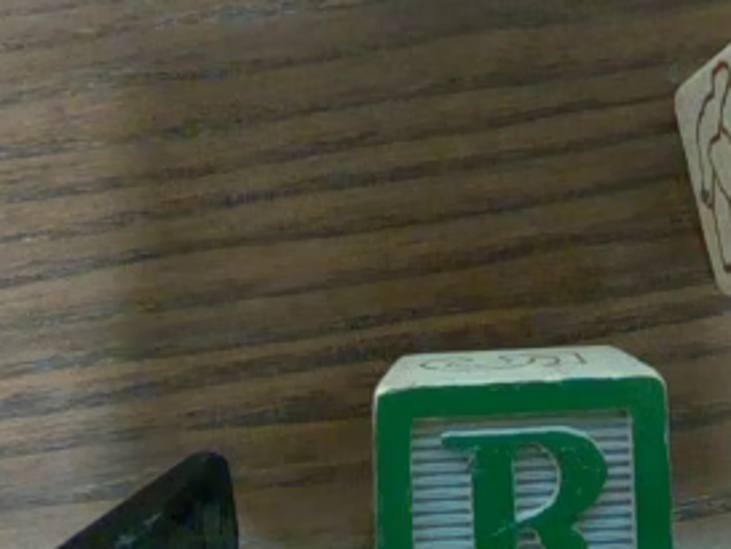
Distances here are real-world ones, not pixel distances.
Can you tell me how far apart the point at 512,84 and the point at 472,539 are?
2.38 inches

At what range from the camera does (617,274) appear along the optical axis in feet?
0.379

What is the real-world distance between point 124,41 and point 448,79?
0.045m

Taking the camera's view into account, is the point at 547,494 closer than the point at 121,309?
Yes

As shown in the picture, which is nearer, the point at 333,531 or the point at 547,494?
the point at 547,494

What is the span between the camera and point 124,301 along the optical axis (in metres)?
0.123

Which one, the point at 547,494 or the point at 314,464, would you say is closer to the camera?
the point at 547,494

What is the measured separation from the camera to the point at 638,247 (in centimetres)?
11.5

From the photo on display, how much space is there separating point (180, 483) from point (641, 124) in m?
0.073

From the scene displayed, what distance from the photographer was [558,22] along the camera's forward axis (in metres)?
0.116

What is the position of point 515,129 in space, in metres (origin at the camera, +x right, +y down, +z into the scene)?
(0.021, -0.020, 0.117)

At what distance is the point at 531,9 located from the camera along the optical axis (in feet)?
0.382

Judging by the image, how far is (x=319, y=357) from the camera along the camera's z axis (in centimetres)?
12.0

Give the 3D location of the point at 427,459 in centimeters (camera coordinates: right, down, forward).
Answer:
(0.6, 1.8, 8.9)

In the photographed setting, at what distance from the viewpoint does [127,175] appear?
12.3 centimetres

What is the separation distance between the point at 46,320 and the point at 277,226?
0.108 feet

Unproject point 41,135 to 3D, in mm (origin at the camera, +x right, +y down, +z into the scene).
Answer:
(-43, -19, 124)

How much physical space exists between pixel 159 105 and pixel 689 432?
85 mm

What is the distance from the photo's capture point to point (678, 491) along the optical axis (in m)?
0.115

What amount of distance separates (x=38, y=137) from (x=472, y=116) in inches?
2.31

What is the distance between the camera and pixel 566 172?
116mm
